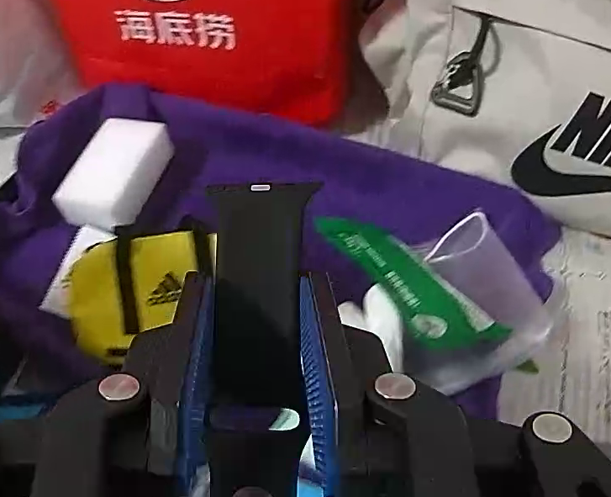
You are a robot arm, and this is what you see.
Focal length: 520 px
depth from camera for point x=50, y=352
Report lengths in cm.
24.5 centimetres.
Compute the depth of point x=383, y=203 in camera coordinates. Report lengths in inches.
13.2 inches.
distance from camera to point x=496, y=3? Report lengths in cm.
27.3 centimetres.
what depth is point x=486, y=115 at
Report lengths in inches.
11.8 inches.
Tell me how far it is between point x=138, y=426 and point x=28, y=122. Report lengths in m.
0.410 metres.
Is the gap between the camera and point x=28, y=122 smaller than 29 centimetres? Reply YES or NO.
NO.
